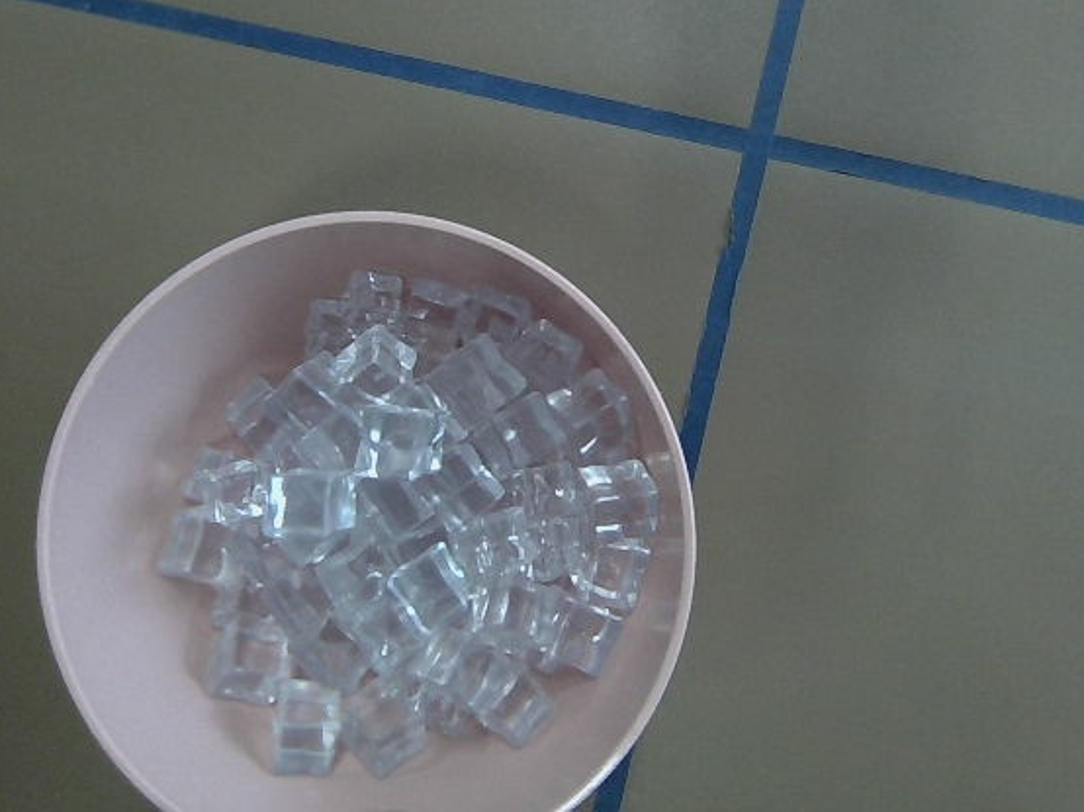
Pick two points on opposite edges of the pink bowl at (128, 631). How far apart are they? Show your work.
True size ≈ 20.1 cm
Edges: (40, 511), (691, 511)
Size in pixels = 691 − 40 = 651 px
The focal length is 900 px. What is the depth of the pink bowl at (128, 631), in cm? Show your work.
Distance = focal length × true size / size in pixels = 900 × 20.1 / 651 = 27.8 cm
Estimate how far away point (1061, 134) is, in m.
0.367
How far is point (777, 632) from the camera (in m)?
0.363
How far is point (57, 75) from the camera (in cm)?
38.4
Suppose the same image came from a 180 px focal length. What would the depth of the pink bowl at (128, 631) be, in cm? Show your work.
Distance = focal length × true size / size in pixels = 180 × 20.1 / 651 = 5.6 cm
